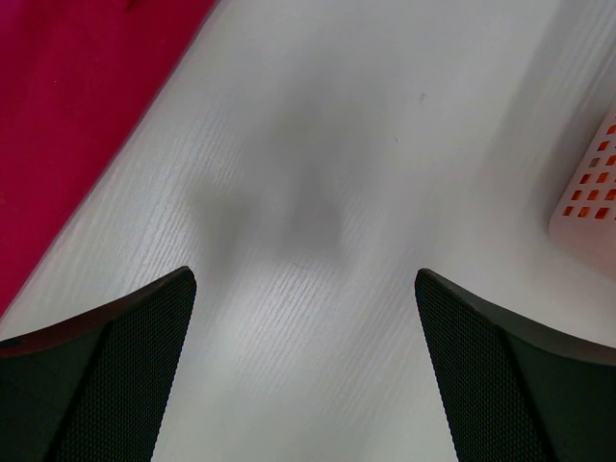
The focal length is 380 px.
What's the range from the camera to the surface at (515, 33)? Maybe 21.6 cm.
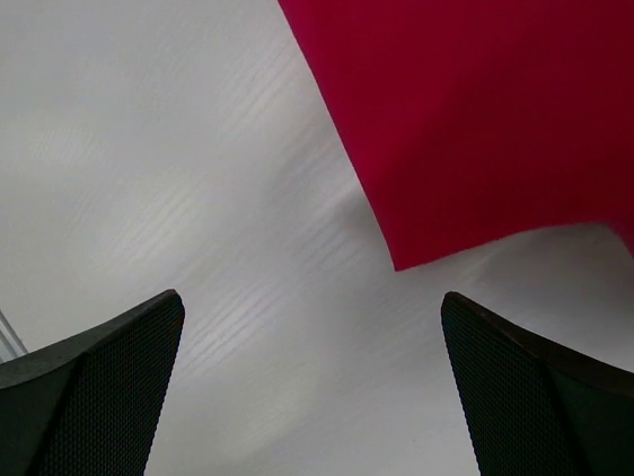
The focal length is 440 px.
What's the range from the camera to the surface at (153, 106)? Maybe 22.2 cm.
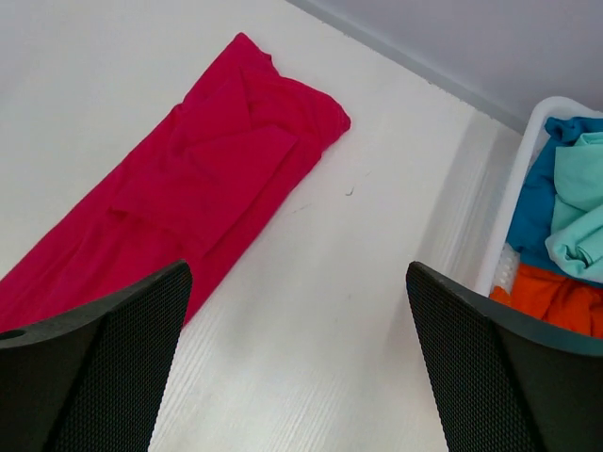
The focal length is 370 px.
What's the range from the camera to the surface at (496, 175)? Maybe 46.0 cm.
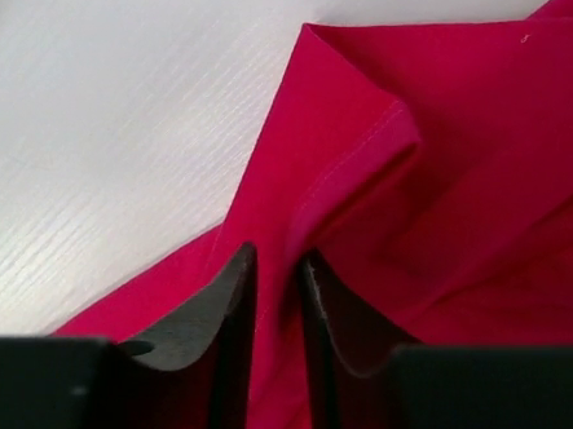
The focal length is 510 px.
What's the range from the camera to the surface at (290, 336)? Maybe 16.1 cm.
